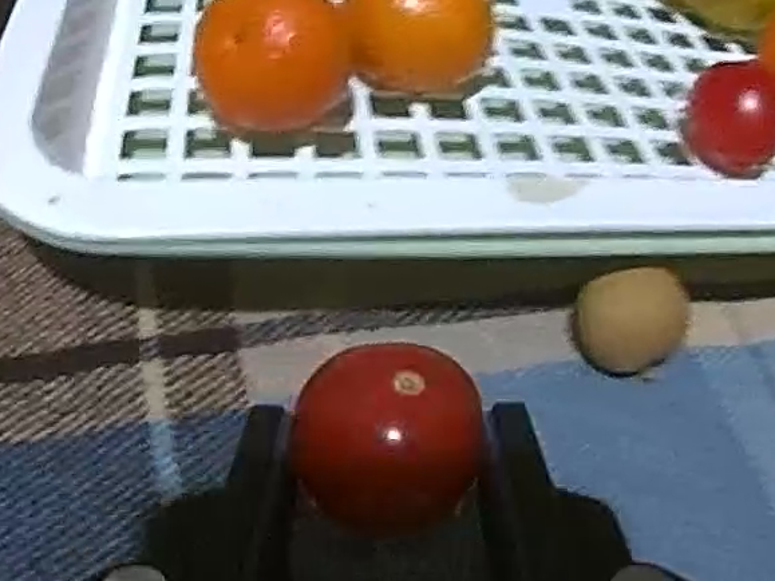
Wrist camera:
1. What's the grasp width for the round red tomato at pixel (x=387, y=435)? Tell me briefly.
About 27 mm.
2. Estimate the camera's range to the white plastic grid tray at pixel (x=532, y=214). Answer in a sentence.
The depth is 158 mm.
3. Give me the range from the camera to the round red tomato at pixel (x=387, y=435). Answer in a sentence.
It's about 110 mm away.
